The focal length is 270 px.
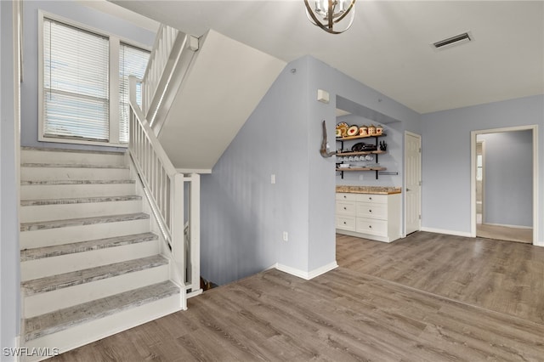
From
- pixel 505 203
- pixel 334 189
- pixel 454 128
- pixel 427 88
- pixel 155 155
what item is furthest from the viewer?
pixel 505 203

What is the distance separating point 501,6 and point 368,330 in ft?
9.17

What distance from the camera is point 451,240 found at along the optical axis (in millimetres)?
4902

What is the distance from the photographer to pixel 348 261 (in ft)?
12.0

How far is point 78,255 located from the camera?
2.20 metres

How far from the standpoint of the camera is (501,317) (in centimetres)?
218

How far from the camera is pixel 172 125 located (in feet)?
11.0

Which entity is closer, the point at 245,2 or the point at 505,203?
the point at 245,2

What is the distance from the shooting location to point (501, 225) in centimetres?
641

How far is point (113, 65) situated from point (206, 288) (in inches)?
167

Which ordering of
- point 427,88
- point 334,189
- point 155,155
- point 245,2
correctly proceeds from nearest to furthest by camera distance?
1. point 245,2
2. point 155,155
3. point 334,189
4. point 427,88

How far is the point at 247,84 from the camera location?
3238mm

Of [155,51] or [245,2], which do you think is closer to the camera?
[245,2]

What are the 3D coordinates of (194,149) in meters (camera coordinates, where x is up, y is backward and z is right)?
(0.45, -3.90, -1.13)

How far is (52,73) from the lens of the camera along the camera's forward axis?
13.6ft

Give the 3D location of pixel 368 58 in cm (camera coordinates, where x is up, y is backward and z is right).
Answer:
(142, -310, 111)

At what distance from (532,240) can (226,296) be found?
5.49 m

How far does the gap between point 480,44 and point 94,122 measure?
18.0ft

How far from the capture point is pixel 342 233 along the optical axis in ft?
17.8

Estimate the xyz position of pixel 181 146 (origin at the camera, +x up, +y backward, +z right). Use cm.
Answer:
(48, -373, -126)

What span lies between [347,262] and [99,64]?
16.7 feet

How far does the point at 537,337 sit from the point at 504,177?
19.5 feet
